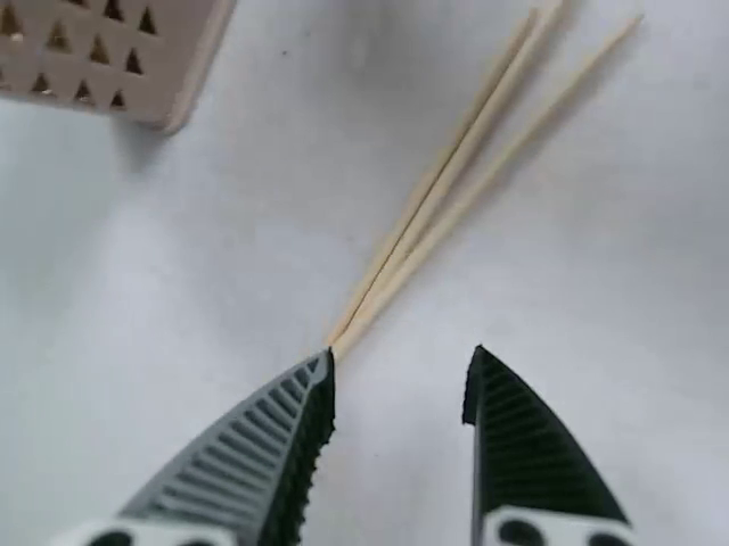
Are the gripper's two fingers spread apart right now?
Yes, they're open.

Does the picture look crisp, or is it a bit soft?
It looks somewhat soft and blurry, especially toward the edges.

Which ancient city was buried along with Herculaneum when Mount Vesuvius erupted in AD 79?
Pompeii was buried in that eruption.

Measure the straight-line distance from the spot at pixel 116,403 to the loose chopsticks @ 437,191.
201 millimeters

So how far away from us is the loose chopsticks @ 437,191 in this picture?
188 millimeters

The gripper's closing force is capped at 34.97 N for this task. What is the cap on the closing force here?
34.97 N

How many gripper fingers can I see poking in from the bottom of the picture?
Two.

